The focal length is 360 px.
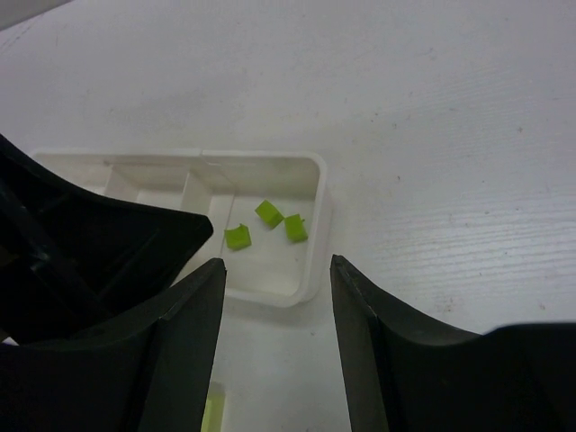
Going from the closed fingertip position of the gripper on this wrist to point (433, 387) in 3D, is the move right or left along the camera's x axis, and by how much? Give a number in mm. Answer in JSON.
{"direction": "right", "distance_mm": 25}

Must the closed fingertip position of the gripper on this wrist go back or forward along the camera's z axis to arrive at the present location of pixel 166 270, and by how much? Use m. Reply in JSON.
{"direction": "forward", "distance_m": 0.032}

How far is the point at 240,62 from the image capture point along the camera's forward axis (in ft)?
1.17

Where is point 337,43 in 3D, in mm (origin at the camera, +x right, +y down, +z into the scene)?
(44, -159, 321)

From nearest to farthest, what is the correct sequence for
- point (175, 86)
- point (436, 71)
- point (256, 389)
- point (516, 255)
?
point (516, 255), point (256, 389), point (436, 71), point (175, 86)

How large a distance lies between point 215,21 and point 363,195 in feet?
0.88

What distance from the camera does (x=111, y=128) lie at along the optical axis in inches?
15.62

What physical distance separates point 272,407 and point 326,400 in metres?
0.04

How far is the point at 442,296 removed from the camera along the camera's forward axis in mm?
234

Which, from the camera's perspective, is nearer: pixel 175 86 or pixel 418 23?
pixel 418 23

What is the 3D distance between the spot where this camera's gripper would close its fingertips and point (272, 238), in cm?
13.7

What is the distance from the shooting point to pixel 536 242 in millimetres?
224

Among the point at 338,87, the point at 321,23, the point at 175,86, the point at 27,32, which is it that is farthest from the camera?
the point at 27,32

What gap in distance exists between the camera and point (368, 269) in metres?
0.26

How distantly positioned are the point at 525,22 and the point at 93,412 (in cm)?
34.8

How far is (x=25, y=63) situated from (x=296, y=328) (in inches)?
21.39

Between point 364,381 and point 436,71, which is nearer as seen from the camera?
point 364,381

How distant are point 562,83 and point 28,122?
57.1 centimetres

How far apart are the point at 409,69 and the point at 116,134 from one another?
0.31 m

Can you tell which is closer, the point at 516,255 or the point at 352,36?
the point at 516,255

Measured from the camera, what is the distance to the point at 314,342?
254mm

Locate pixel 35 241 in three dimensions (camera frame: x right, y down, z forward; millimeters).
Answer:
(-87, 8, 121)

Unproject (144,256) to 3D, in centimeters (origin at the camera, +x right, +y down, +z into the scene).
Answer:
(-6.9, 1.8, 16.9)

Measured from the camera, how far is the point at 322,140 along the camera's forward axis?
0.30 metres

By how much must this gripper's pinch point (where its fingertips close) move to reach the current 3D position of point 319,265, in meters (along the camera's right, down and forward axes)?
(0.026, 0.014, 0.104)

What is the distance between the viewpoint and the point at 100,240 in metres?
0.15

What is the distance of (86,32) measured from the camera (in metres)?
0.47
